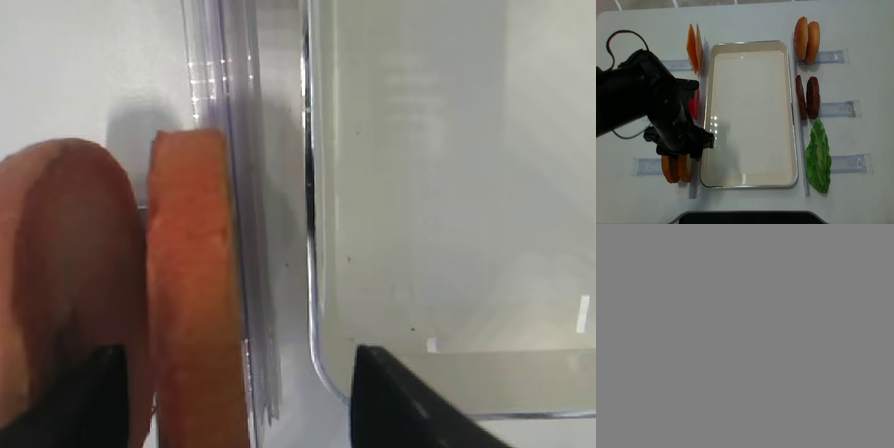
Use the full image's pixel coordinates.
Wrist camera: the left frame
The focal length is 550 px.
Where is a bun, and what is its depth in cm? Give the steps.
Location: (196, 334)
Edge pixels: (150, 337), (241, 331)
Size in pixels = sqrt((241 - 150)^2 + (337 - 331)^2) = 91 px
True size ≈ 1.6 cm
Distance from the camera = focal length * true size / size in pixels = 550 * 1.6 / 91 = 9.7 cm
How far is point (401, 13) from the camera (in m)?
0.161
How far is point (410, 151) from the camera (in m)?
0.174
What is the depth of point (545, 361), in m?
0.193
